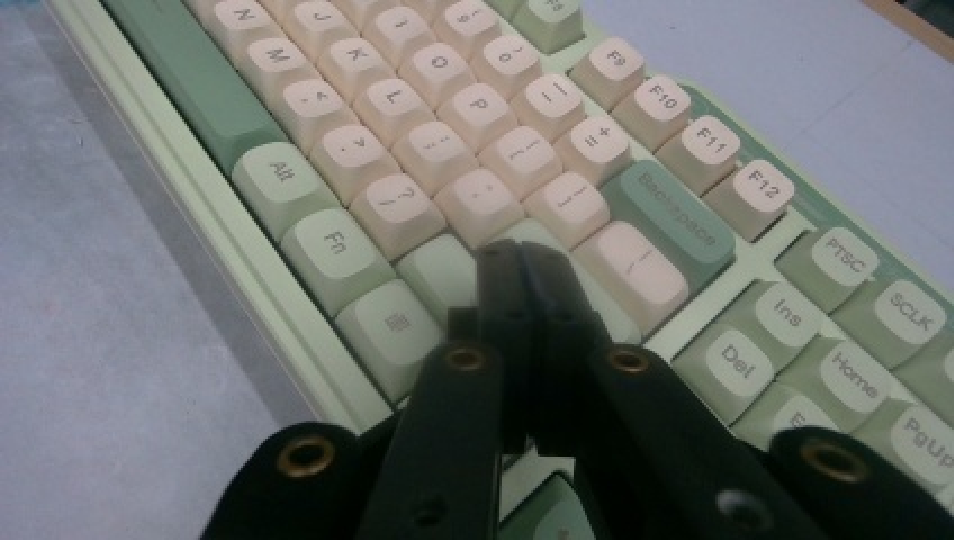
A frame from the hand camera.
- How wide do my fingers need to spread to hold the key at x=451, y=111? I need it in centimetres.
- Approx. 1.7 cm.
